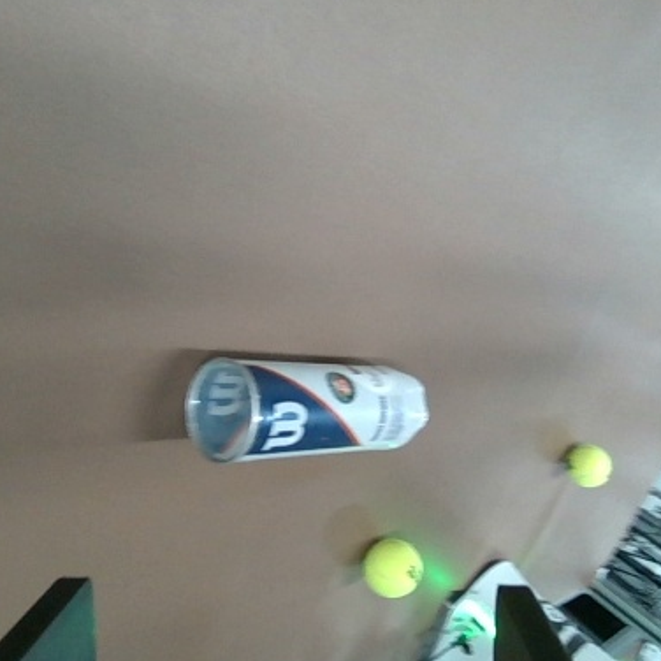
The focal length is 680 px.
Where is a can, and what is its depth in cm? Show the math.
Location: (248, 408)
Edge pixels: (306, 364), (306, 454)
Size in the image = 454 - 364 = 90 px
Physical size: about 7.0 cm
Distance from the camera = focal length * physical size / size in the image = 680 * 7.0 / 90 = 52.9 cm
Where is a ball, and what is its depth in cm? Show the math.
Location: (392, 563)
Edge pixels: (371, 547), (414, 589)
Size in the image = sqrt((414 - 371)^2 + (589 - 547)^2) = 60 px
Physical size: about 6.7 cm
Distance from the camera = focal length * physical size / size in the image = 680 * 6.7 / 60 = 75.9 cm
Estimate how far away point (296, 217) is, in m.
0.491
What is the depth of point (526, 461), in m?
1.009
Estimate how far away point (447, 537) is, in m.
0.946
